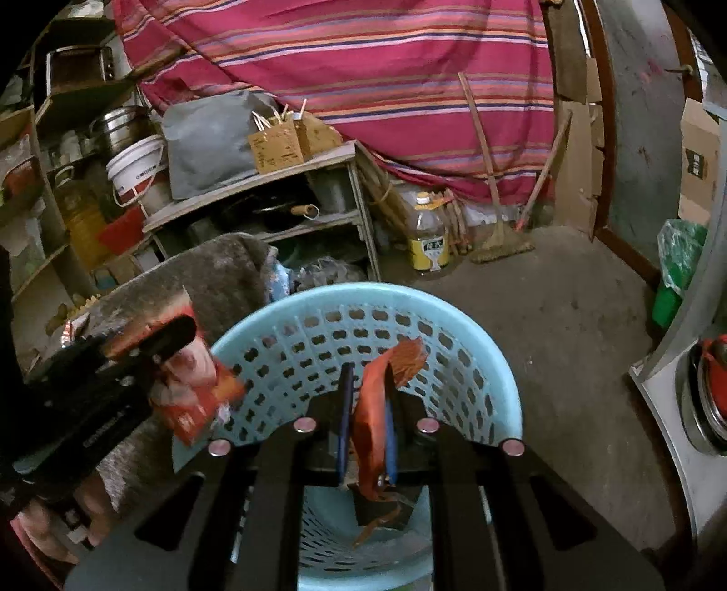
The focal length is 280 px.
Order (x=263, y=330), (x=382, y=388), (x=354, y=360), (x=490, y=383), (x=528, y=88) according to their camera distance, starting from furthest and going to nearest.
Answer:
(x=528, y=88)
(x=354, y=360)
(x=263, y=330)
(x=490, y=383)
(x=382, y=388)

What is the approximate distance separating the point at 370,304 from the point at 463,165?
107.6cm

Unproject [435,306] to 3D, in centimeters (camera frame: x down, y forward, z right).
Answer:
(0.6, 22.5, 5.7)

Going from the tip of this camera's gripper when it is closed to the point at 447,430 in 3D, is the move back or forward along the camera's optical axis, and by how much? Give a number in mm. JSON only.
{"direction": "back", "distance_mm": 56}

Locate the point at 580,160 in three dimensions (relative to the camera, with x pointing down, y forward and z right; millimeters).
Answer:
(-690, 959, 1075)

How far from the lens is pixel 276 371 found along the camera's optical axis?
0.911ft

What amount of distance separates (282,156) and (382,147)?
48.6cm

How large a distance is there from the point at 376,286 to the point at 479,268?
94.7cm

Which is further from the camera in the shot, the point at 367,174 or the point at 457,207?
the point at 457,207

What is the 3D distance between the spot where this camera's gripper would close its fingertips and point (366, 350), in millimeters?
173

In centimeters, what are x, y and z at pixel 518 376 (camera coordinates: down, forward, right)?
(22.1, 68.8, 43.3)

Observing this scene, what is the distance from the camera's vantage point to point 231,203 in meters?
0.896

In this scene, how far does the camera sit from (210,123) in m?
0.653

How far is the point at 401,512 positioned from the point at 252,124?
0.966 meters

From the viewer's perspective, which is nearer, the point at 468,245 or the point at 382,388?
the point at 382,388

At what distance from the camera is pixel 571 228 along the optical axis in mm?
1188

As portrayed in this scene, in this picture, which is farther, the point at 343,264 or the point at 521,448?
the point at 343,264

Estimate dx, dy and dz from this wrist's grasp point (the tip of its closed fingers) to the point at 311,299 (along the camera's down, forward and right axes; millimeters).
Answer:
(-35, 136, -53)

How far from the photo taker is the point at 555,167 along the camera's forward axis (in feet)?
3.477

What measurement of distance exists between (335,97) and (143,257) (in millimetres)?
908

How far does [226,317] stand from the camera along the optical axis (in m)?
0.307

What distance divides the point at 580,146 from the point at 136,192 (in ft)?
6.651

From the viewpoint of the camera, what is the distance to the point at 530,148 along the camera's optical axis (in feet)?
3.335

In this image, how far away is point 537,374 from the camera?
2.206 ft

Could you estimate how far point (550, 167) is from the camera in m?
1.035

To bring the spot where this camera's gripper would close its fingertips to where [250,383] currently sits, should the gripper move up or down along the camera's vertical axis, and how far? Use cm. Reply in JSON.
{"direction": "down", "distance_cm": 4.8}

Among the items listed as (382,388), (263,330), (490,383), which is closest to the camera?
(382,388)
